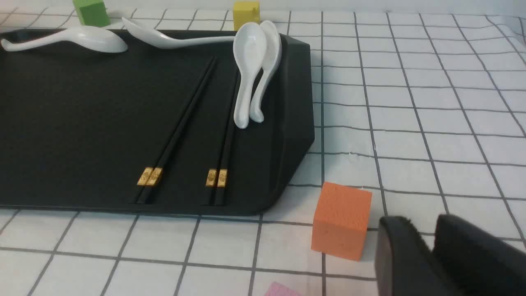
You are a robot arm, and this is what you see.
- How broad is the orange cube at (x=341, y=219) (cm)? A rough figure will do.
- roughly 3 cm
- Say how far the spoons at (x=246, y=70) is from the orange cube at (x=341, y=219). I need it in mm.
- About 236 mm, straight-line.
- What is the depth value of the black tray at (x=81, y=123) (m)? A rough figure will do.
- Close to 0.38 m.
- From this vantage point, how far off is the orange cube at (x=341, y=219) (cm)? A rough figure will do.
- 24 cm.
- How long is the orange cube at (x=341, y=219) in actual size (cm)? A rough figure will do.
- Best guess, 5 cm.
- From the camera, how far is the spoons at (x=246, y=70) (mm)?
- That's 420 mm.
